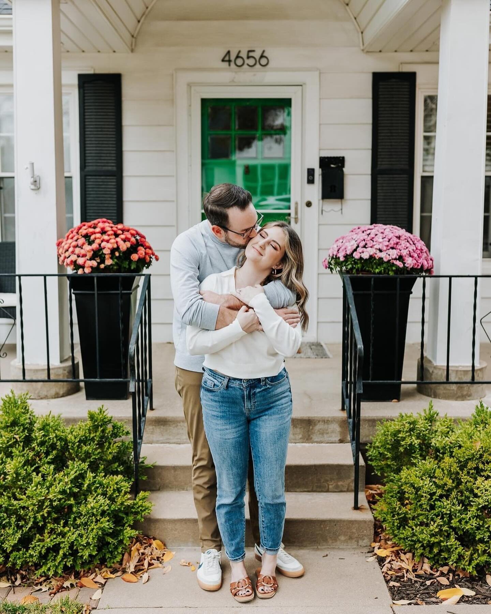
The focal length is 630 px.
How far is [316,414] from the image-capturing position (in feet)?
11.9

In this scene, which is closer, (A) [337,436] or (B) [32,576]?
(B) [32,576]

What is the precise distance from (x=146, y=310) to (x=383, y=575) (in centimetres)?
193

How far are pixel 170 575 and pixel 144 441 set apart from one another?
0.97 m

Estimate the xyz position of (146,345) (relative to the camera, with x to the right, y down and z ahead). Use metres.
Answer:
(-0.59, 0.22, 3.70)

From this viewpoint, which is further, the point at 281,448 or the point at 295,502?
the point at 295,502

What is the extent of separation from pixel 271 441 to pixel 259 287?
618 millimetres

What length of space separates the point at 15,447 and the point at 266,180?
330 centimetres

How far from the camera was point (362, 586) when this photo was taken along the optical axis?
108 inches

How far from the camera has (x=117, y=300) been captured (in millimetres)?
3871

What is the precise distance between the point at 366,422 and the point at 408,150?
2736 millimetres

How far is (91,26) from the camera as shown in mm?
4652

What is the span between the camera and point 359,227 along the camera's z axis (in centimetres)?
416

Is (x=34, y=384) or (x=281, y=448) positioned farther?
(x=34, y=384)

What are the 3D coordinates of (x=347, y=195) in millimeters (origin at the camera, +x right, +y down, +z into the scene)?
(892, -973, 5445)

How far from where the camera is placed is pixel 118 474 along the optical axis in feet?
10.5

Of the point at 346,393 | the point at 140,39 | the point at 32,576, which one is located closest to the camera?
the point at 32,576

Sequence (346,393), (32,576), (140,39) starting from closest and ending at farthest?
1. (32,576)
2. (346,393)
3. (140,39)

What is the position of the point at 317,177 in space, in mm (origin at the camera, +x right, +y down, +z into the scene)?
(622, -1124, 5418)

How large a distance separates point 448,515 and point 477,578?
303 millimetres

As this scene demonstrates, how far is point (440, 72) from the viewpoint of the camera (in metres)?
4.00

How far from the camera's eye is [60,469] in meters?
3.09

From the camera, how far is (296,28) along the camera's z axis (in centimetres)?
529
